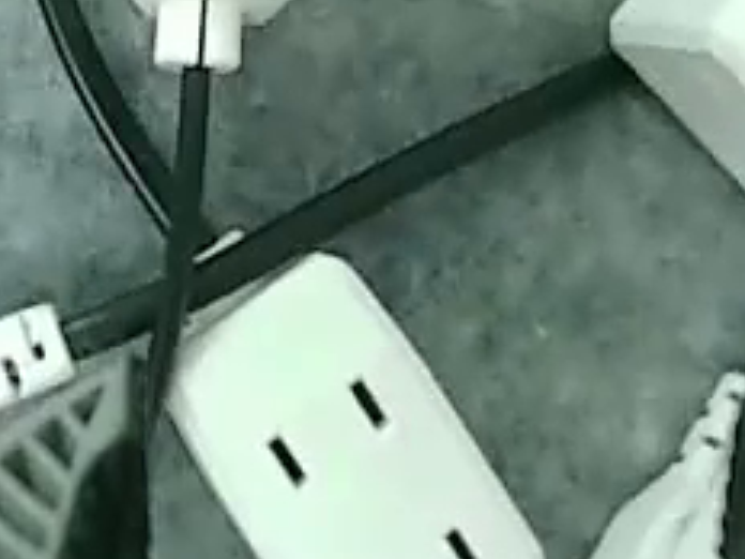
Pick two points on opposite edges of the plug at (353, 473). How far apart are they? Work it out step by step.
True size ~ 2.7 cm
Edges: (248, 541), (453, 409)
Size in pixels = sqrt((453 - 248)**2 + (541 - 409)**2) = 244 px
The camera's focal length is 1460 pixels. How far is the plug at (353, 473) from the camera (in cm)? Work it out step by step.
Distance = focal length * true size / size in pixels = 1460 * 2.7 / 244 = 16.2 cm
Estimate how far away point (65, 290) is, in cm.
17.2
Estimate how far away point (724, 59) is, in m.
0.160
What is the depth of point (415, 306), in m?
0.179
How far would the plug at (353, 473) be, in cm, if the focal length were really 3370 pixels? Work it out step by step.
Distance = focal length * true size / size in pixels = 3370 * 2.7 / 244 = 37.3 cm
